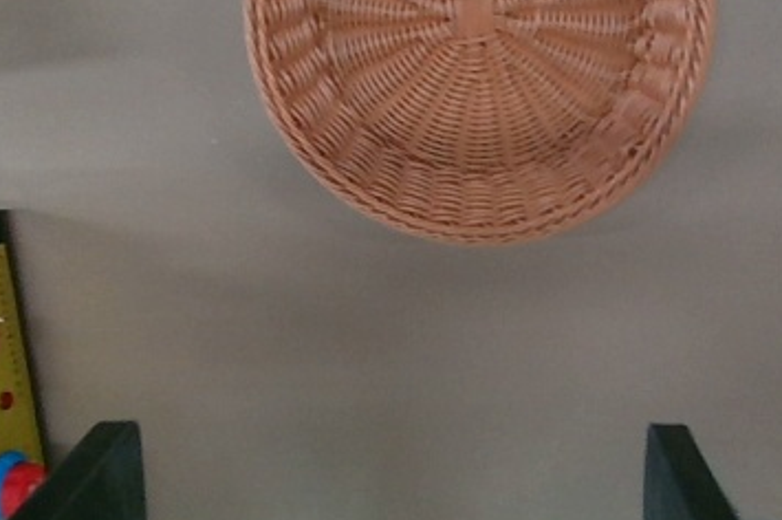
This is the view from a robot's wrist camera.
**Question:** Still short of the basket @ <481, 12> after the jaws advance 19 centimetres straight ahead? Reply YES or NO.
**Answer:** YES

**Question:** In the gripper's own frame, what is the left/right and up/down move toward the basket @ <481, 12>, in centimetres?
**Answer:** right 2.6 centimetres, up 8.4 centimetres

